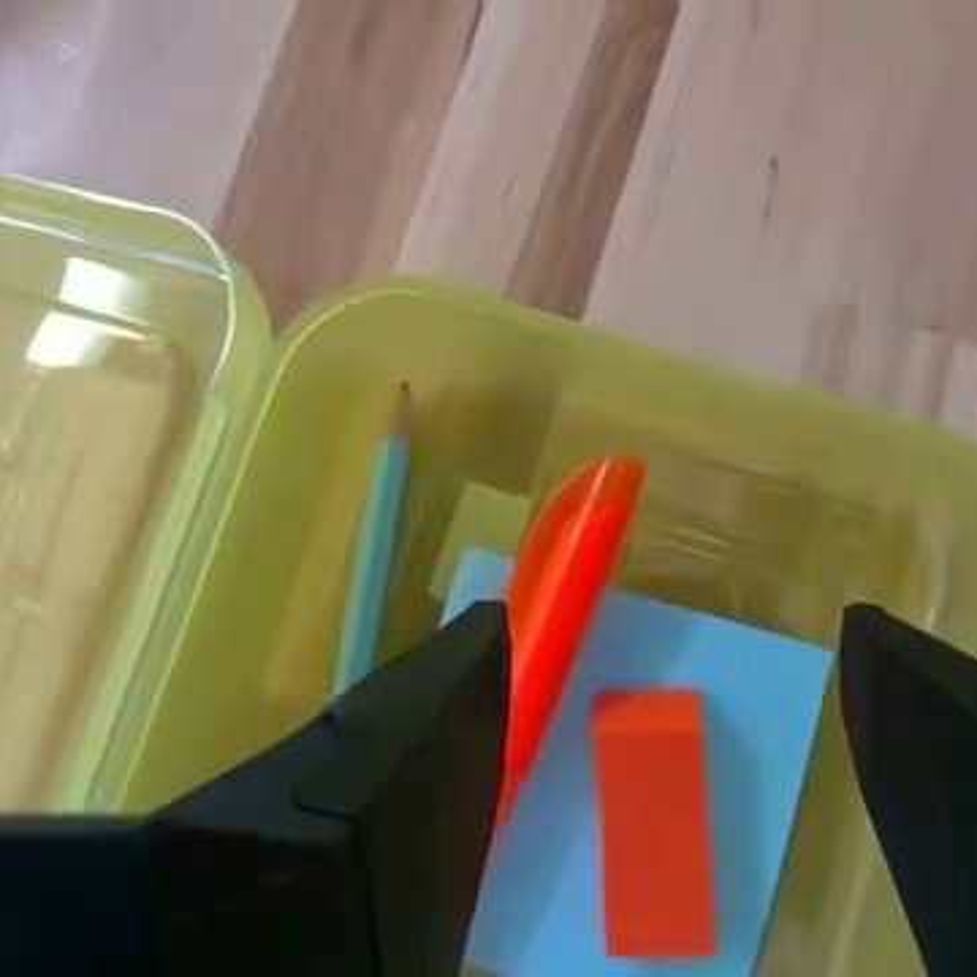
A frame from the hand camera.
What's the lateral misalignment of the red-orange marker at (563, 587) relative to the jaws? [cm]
Left: 1.9 cm.
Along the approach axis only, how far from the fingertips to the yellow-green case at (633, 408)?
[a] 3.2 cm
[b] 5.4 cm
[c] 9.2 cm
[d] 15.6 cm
c
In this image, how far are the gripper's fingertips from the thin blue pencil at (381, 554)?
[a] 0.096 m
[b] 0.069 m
a
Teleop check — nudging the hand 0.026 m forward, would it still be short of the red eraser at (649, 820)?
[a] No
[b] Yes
b
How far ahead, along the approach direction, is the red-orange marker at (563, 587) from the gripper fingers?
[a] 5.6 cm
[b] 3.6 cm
a
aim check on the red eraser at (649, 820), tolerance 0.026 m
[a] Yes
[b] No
b
